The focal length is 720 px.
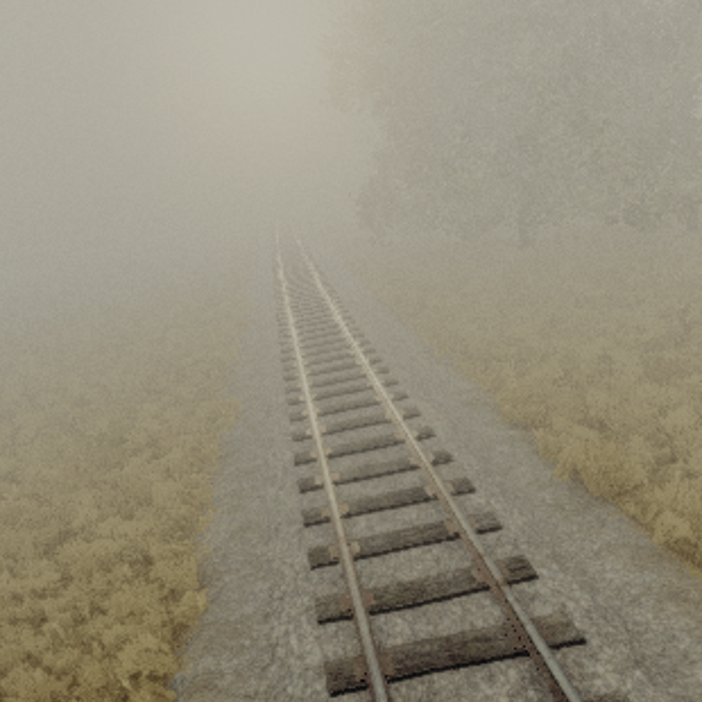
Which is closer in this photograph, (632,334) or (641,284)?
(632,334)

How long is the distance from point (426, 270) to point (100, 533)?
76.7ft

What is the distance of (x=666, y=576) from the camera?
7848 mm

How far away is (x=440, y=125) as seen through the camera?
110 feet

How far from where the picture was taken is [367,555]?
887 centimetres

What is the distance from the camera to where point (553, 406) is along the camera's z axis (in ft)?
45.6

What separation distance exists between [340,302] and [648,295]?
10936mm

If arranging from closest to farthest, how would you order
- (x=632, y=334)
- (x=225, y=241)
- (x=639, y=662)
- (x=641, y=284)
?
(x=639, y=662) → (x=632, y=334) → (x=641, y=284) → (x=225, y=241)

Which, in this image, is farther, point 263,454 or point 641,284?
point 641,284

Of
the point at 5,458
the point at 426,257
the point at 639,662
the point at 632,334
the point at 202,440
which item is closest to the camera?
the point at 639,662

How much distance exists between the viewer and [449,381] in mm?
16230

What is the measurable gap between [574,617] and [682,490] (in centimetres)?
336

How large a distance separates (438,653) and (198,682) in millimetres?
2601

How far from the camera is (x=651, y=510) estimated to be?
9.65m

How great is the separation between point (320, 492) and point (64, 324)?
106 ft

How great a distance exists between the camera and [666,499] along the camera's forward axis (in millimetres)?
9535

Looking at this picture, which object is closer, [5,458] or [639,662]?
[639,662]

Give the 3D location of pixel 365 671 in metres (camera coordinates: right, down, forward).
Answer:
(0.14, 3.11, 6.64)

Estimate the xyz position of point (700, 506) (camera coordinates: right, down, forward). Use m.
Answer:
(4.53, 2.06, 9.42)

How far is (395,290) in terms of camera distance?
87.8ft

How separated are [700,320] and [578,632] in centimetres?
1320
